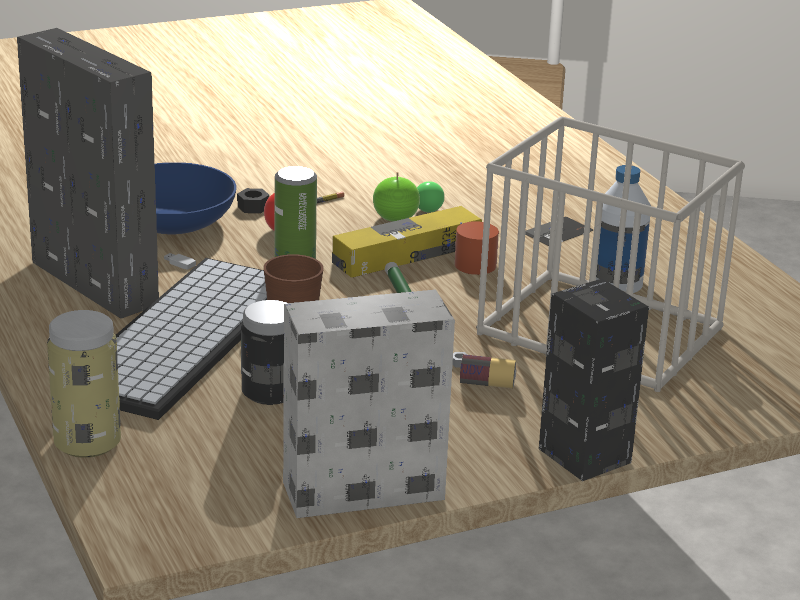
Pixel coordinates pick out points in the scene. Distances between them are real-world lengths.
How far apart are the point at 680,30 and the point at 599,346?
9.126 ft

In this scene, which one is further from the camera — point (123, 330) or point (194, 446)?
point (123, 330)

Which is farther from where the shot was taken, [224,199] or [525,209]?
[224,199]

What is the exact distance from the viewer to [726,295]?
7.340 feet

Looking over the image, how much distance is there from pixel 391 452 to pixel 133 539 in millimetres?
268

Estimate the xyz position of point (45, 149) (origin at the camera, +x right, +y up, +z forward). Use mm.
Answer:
(-431, 183, 2139)

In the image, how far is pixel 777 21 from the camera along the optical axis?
4.372 m

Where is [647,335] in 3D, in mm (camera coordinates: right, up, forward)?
(300, -43, 2135)

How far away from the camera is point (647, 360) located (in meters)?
2.080

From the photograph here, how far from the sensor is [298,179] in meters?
2.182

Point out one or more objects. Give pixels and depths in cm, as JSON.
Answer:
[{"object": "plug", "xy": [180, 261], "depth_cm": 225.1}, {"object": "ball", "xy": [430, 196], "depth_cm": 240.3}]

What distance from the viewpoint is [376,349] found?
1.699 m

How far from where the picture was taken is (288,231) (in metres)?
2.208

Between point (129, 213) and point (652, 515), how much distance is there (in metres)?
1.524

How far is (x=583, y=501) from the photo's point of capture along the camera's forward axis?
185.7 cm

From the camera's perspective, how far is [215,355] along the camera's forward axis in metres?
2.028

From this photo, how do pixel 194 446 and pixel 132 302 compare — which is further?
pixel 132 302

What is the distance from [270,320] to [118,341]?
22.4 centimetres
